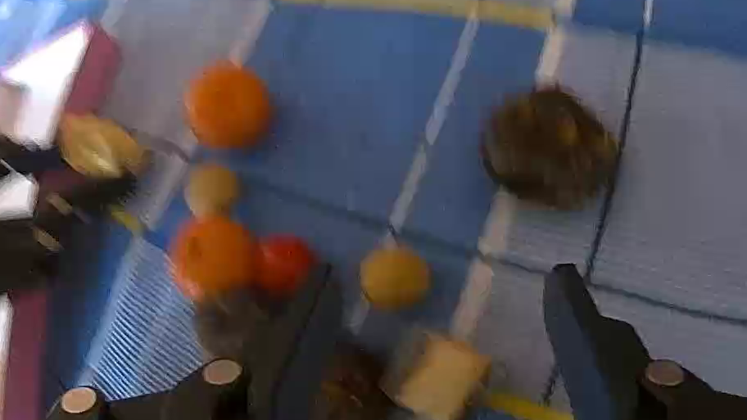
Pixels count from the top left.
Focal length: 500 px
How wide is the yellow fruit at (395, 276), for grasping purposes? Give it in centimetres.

2.4 cm.

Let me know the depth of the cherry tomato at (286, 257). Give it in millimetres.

179 mm.

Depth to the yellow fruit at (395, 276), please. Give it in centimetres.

16.6 cm.

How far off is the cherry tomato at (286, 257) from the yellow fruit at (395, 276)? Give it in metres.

0.045 m.

